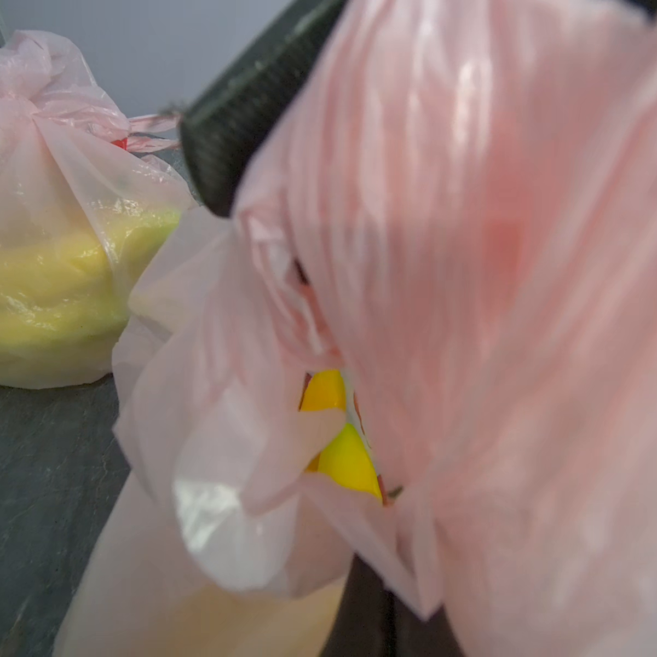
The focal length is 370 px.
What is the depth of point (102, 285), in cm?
25.6
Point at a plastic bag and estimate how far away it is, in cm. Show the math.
Pixel: (12, 224)
Edge pixels: (22, 32), (22, 386)
Apparent size = 386 − 32 = 354 px
True size ≈ 23.8 cm
Depth = focal length × true size ÷ apparent size = 370 × 23.8 ÷ 354 = 24.9 cm
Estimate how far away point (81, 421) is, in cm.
27.5
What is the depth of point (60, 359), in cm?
24.6
